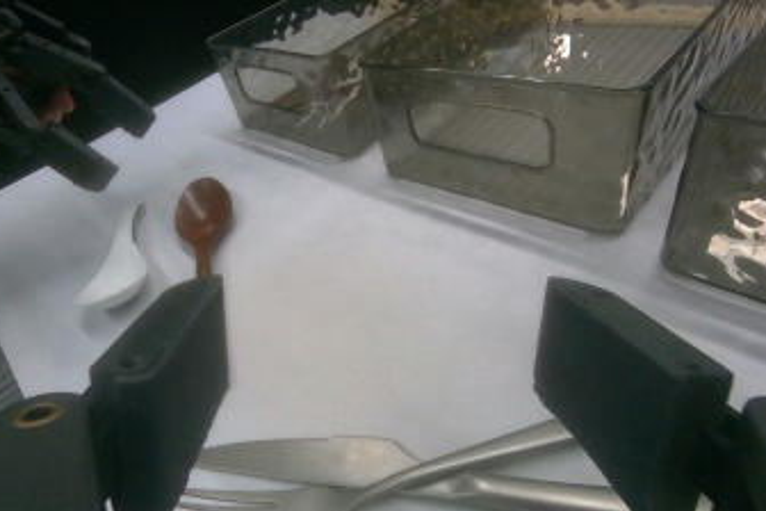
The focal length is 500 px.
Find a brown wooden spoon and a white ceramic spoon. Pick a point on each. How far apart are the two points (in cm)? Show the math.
Brown wooden spoon: pixel (201, 217), depth: about 32.2 cm
White ceramic spoon: pixel (121, 268), depth: about 31.8 cm
Gap in the image plane: about 6.0 cm
Depth gap = 32.2 - 31.8 = 0.4 cm
Straight-line distance = sqrt(gap in the image plane^2 + depth gap^2) = sqrt(6.0^2 + 0.4^2) = 6.0 cm
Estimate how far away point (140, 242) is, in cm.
34.9
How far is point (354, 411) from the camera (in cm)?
20.8
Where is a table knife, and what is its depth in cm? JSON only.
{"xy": [311, 457], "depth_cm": 19.4}
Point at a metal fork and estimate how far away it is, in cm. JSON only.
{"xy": [356, 493], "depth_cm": 17.7}
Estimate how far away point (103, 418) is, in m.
0.07
